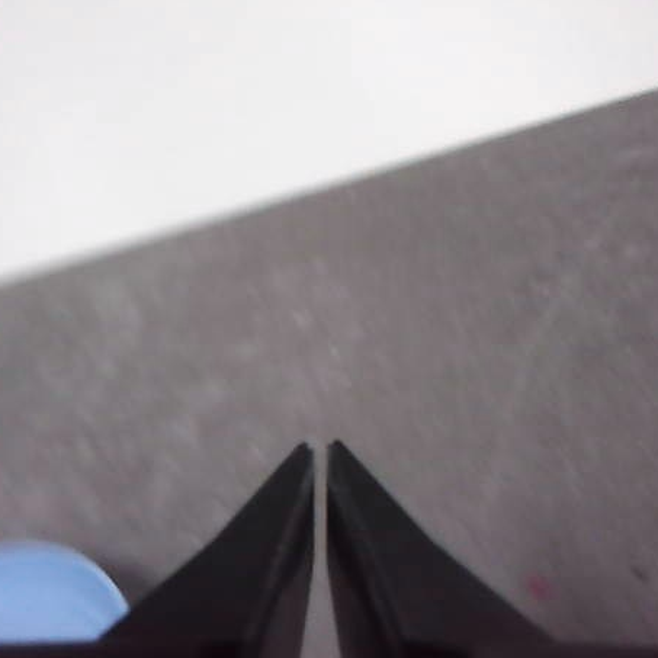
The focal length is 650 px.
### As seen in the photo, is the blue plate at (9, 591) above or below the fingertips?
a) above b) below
b)

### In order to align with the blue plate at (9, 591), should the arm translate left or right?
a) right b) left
b)

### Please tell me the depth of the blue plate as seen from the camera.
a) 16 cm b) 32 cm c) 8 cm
b)

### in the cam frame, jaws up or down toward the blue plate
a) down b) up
a)

